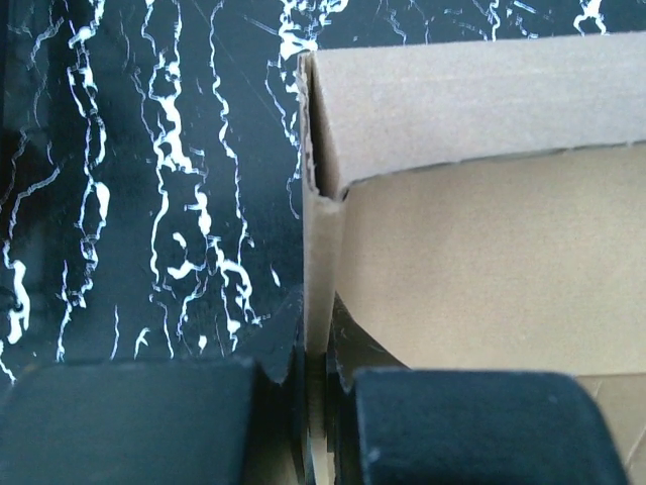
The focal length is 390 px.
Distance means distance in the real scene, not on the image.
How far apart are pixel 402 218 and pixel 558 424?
0.369 feet

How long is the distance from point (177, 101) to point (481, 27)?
228mm

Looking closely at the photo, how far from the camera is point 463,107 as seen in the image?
0.08 meters

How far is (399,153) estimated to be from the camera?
0.230 feet

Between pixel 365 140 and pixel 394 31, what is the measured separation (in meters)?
0.26

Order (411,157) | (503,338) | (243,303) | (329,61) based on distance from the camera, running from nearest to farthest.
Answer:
(411,157)
(329,61)
(503,338)
(243,303)

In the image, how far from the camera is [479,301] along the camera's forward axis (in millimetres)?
171

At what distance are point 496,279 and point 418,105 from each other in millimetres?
107

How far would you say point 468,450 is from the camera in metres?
0.03

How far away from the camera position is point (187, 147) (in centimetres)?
27.2

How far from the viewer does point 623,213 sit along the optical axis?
5.89 inches

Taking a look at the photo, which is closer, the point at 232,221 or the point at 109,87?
the point at 232,221

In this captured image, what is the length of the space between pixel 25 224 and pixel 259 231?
0.16 meters

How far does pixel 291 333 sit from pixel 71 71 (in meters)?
0.31

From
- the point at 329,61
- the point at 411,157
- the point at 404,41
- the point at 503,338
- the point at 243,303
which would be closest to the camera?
the point at 411,157

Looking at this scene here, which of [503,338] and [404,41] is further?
[404,41]

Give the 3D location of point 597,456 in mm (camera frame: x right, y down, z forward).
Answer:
(21, 16, 30)

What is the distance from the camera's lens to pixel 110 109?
28.3cm

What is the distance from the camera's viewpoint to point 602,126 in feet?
0.26

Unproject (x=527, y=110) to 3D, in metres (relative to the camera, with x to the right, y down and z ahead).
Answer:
(0.042, -0.028, 0.081)

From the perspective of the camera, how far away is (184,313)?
0.804ft

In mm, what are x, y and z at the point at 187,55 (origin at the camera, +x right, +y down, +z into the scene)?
(-102, -142, 291)

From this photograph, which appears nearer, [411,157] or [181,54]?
[411,157]
